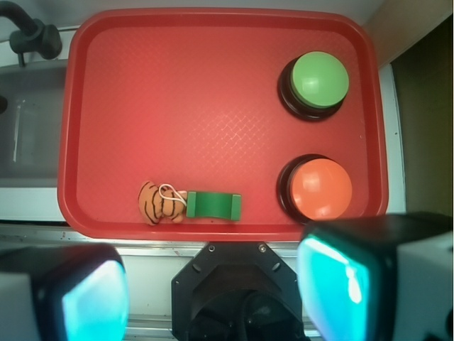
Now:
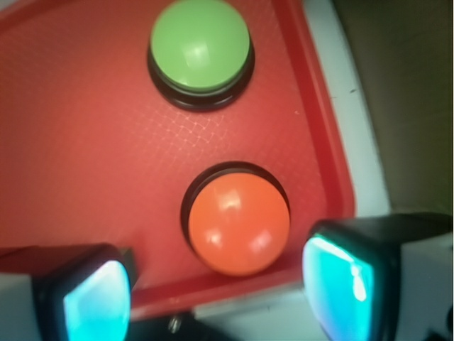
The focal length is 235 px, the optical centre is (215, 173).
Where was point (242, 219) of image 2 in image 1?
[325, 187]
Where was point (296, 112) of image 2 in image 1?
[360, 136]
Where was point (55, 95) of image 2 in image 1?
[212, 83]
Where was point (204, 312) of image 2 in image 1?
[275, 250]
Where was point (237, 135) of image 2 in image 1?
[322, 140]
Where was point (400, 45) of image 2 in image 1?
[431, 112]
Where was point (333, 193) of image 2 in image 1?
[374, 192]
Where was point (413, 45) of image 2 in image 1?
[439, 113]
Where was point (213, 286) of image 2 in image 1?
[290, 230]
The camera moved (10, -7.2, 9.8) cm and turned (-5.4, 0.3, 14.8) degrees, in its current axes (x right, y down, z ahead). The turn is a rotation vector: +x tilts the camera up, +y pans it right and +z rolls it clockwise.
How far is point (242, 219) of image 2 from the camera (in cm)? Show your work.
Match in image 1: (325, 187)
Lens distortion: small
With the camera's turn undone = (325, 187) rotated by (5.4, -0.3, -14.8) degrees = (321, 137)
Disparity in y = 137 - 219 = -82 px
Pixels from centre = 137 - 173 = -36 px
Depth = (focal length * move down - pixels from centre * move ahead) / disparity = (235 * (-7.2) - (-36) * 9.8) / (-82) = (-1692 - (-352.8)) / (-82) = -1339.2 / (-82) = 16.3 cm
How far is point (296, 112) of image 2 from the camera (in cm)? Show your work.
Match in image 1: (360, 136)
Lens distortion: too large to triangulate
Depth by eye ~ 19.8 cm
